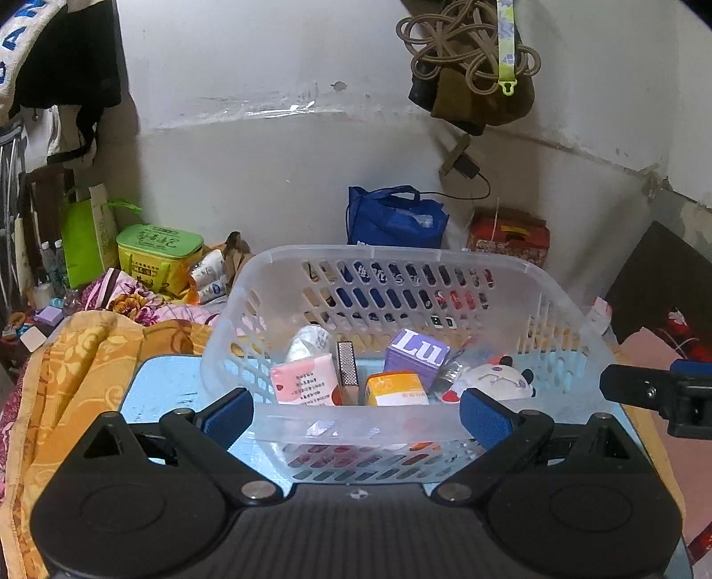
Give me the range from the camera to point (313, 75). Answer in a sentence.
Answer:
The distance from the camera to point (313, 75) is 68.9 cm.
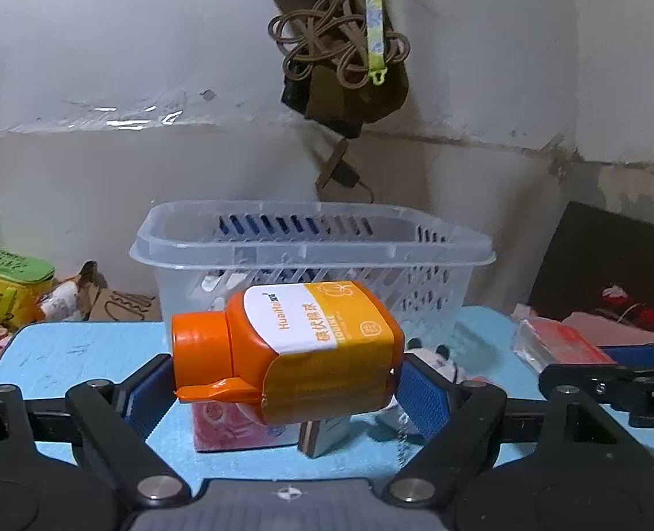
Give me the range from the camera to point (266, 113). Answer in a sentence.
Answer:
The distance from the camera to point (266, 113) is 101.7 cm.
